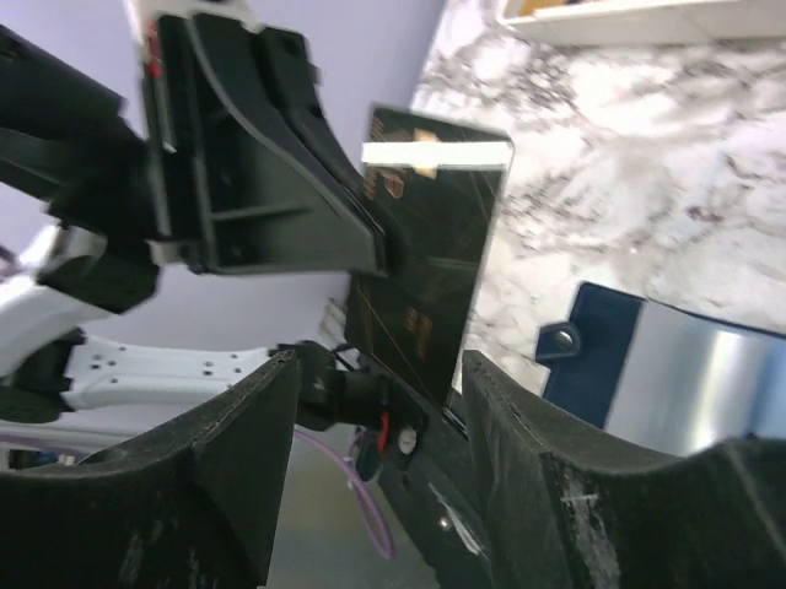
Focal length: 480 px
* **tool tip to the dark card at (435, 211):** 49 mm
